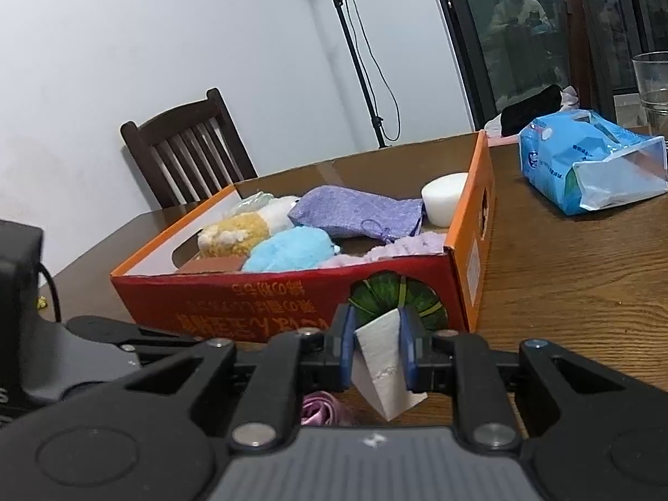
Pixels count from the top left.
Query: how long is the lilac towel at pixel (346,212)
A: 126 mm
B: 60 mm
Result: A
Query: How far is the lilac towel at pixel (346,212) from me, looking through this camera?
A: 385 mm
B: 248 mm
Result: A
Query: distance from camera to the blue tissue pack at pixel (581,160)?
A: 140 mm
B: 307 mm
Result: B
